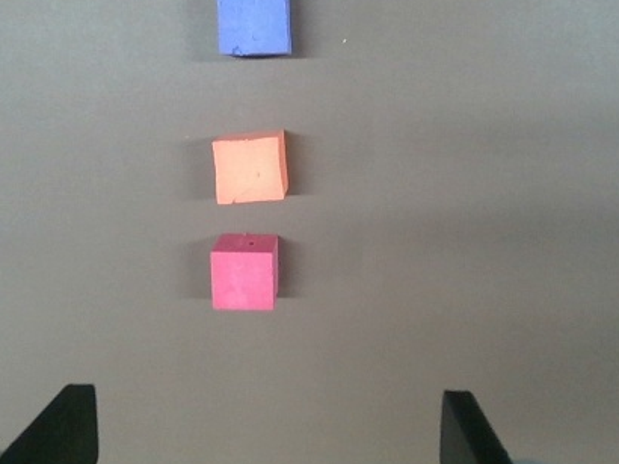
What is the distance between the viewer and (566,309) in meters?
0.63

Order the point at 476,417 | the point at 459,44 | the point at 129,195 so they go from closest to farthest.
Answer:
1. the point at 476,417
2. the point at 459,44
3. the point at 129,195

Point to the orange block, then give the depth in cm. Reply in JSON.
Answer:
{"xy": [248, 168], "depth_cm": 53.4}

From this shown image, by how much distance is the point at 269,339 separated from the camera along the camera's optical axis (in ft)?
2.12

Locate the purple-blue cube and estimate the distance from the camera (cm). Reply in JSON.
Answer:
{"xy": [254, 20], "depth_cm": 50.1}

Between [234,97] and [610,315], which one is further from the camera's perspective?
[610,315]

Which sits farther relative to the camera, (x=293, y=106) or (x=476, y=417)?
(x=293, y=106)

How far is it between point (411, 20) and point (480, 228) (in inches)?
8.73

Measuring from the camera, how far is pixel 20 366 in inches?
25.99

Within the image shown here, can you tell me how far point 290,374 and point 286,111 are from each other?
0.29 m

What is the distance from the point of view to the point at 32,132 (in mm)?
588

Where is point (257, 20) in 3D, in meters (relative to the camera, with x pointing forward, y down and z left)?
(0.501, -0.185, 0.046)

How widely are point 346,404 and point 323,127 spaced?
0.31 metres

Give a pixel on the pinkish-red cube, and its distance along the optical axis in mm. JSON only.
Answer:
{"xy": [245, 275], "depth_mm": 565}

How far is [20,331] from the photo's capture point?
648 mm

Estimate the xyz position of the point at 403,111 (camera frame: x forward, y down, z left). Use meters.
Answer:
(0.576, -0.120, -0.093)

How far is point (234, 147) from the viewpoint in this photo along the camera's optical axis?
1.736 feet

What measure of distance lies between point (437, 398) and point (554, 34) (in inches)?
15.78

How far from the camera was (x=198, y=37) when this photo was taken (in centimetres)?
56.0

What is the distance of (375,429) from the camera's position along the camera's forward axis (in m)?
0.67
